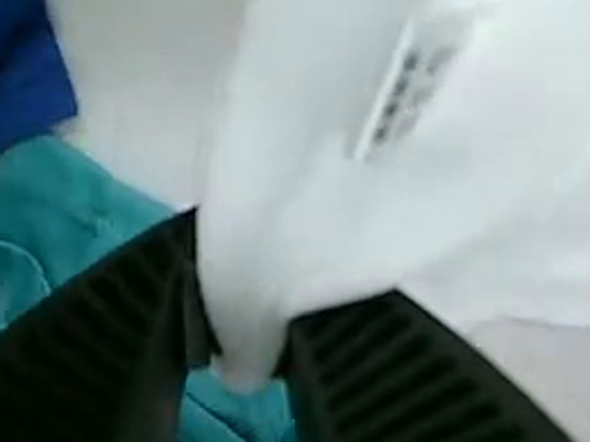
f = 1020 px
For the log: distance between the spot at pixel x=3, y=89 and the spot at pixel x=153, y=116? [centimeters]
I get 3.9 cm.
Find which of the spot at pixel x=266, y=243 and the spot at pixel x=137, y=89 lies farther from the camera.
Looks like the spot at pixel x=137, y=89.
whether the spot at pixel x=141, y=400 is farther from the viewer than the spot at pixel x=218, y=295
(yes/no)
No.
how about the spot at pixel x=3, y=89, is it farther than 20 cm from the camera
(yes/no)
Yes.
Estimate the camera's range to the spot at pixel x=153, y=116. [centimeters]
Maybe 25.6 cm.
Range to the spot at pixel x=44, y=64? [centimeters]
25.4 cm from the camera.
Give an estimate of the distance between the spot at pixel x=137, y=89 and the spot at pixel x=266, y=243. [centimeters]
Best guess: 14.1 cm.
